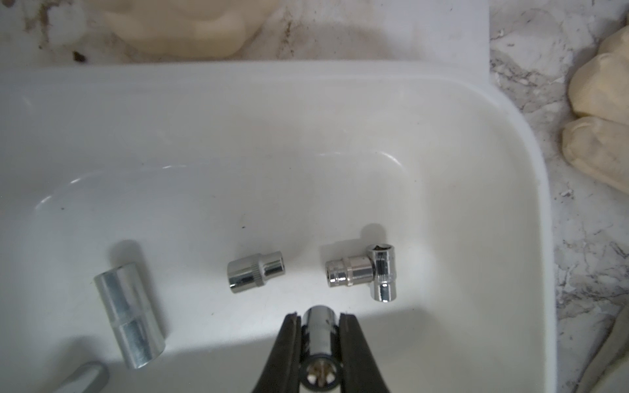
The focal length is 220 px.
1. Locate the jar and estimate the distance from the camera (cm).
I'd need a view that shows the jar, and this one doesn't.
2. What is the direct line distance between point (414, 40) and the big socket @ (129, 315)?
20.7 cm
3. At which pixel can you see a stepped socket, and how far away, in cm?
(256, 272), 11.9 cm
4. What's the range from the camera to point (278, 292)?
13.4 cm
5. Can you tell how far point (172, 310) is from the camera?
12.5 cm
